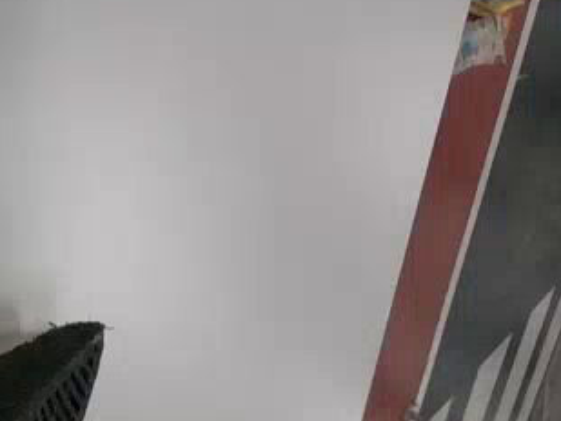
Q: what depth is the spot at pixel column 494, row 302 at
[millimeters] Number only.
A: 4515
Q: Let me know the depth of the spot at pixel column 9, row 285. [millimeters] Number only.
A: 339
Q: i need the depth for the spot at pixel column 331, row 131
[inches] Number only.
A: 19.0
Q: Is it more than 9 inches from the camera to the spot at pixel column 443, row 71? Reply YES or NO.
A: YES.
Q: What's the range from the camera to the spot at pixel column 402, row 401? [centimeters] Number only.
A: 391.6
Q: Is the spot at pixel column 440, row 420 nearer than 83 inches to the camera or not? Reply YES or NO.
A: NO.
